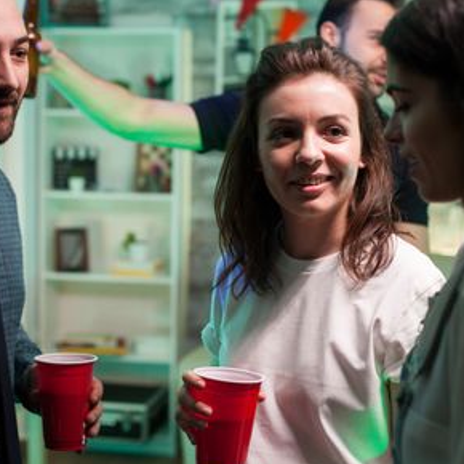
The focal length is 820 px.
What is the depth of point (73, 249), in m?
4.71
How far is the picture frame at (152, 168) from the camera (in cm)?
460.9
